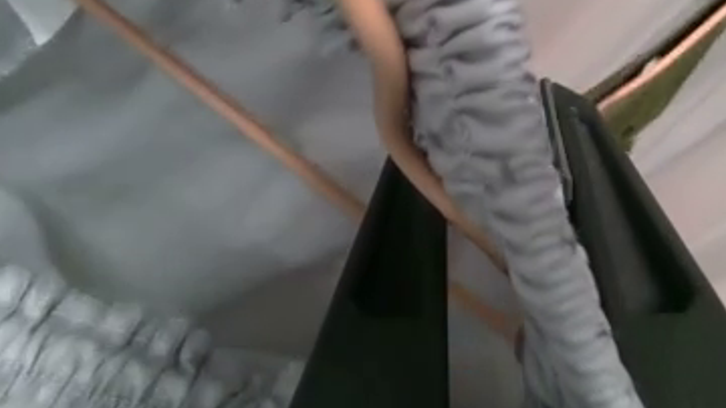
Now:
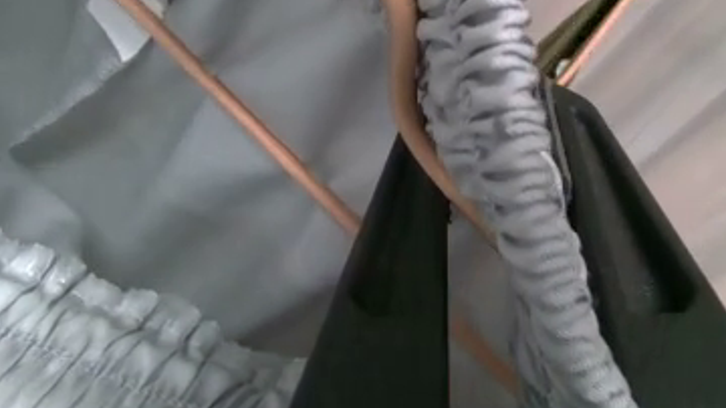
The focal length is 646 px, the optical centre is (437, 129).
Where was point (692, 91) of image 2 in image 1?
out of view
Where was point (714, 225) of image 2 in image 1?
out of view
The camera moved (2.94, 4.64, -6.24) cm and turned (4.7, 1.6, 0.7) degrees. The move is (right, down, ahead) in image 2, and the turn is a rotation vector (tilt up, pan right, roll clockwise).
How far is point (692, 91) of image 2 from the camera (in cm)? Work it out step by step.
Match in image 1: out of view, so can't triangulate
Depth ≈ 108.3 cm
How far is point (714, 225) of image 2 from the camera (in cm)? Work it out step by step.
Match in image 1: out of view, so can't triangulate
Depth ≈ 119.8 cm
